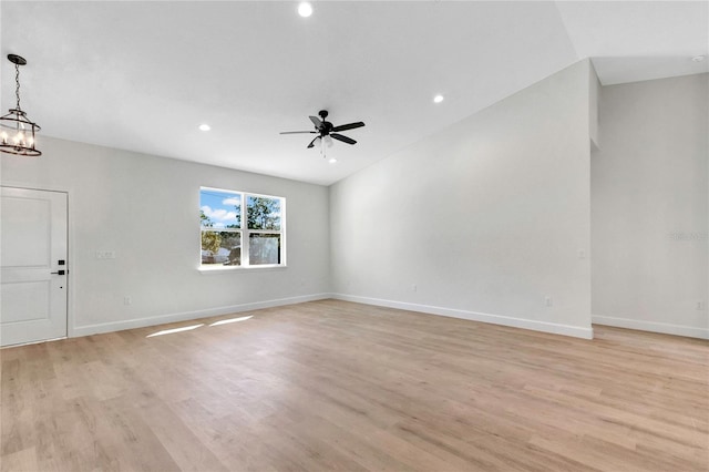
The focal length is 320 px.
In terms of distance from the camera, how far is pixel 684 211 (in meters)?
4.64

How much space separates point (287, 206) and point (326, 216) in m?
1.20

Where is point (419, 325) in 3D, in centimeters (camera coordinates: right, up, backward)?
(109, -149, -528)

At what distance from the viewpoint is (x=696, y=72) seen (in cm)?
455

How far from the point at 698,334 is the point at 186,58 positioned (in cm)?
752

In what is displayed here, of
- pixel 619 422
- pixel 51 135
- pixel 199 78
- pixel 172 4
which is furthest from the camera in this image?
pixel 51 135

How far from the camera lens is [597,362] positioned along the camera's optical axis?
11.5 ft

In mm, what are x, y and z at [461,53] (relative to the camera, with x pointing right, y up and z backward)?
(1326, 2260, -3908)

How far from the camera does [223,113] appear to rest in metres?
4.41

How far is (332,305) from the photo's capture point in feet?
23.4

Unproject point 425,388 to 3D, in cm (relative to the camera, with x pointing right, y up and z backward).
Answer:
(66, -140, -290)

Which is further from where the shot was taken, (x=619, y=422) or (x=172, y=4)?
(x=172, y=4)

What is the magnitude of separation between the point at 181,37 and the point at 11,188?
3492 millimetres

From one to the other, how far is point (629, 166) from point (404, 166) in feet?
12.2

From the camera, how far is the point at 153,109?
4.12 metres

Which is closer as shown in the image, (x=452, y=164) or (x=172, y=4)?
(x=172, y=4)

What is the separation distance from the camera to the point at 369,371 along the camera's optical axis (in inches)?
130

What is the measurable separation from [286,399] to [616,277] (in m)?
5.49

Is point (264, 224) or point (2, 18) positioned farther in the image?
point (264, 224)

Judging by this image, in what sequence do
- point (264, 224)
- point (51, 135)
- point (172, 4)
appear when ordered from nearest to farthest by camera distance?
point (172, 4) < point (51, 135) < point (264, 224)

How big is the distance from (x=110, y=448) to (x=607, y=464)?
122 inches

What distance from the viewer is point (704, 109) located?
4.54m

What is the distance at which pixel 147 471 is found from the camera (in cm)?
183
